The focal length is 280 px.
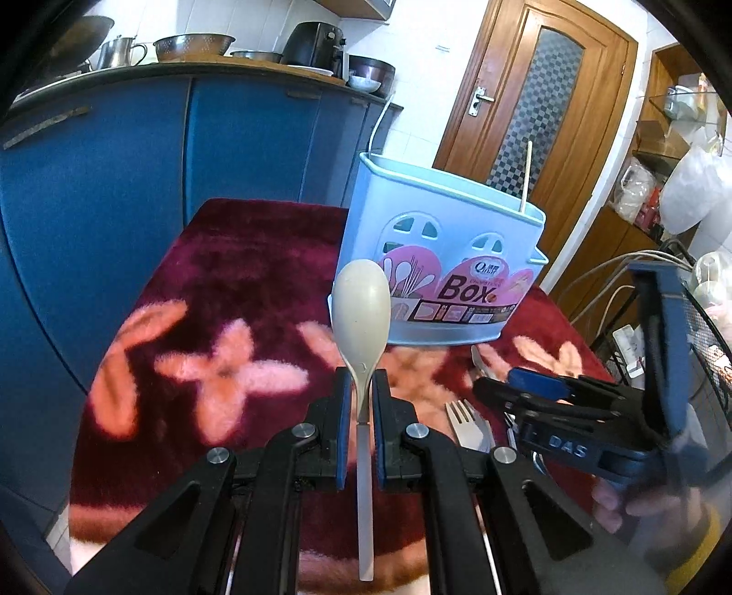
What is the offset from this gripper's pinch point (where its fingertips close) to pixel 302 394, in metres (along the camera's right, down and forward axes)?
(-0.042, 0.025, 0.049)

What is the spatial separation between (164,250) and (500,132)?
5.036ft

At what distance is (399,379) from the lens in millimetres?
211

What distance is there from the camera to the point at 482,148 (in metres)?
1.24

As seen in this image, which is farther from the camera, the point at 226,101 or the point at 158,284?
the point at 226,101

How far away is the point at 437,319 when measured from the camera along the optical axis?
9.42 inches

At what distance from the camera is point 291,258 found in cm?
30.7

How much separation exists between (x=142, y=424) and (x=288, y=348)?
124 mm

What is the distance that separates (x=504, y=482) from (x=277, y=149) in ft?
2.70

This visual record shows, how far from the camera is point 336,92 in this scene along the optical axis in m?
0.74

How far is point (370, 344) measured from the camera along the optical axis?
0.12 meters

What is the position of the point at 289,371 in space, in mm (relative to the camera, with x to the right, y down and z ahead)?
(-54, 47, 191)

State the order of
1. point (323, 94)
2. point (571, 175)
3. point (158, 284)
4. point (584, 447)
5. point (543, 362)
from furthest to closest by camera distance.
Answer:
point (571, 175), point (323, 94), point (543, 362), point (158, 284), point (584, 447)

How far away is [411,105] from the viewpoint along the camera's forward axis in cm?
123.9

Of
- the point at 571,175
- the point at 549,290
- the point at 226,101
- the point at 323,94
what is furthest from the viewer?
the point at 549,290

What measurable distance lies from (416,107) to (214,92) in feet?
4.04

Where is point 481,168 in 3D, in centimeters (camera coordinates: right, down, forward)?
(62.9, -74.0, 129.9)

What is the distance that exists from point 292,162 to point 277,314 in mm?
710

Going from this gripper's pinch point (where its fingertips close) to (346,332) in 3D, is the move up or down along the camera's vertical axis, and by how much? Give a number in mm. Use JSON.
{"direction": "up", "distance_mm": 23}

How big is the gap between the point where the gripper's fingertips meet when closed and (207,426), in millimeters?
101

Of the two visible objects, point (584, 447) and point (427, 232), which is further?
point (427, 232)

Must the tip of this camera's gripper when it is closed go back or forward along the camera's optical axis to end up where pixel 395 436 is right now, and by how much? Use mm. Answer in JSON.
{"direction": "back", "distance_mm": 52}

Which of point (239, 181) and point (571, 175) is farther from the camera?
point (571, 175)

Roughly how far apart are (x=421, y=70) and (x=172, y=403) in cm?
169.2

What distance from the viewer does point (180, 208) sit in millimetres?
472

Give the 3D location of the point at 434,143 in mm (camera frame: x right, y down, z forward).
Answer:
(380, -885, 1327)

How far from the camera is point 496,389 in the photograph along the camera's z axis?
6.85 inches
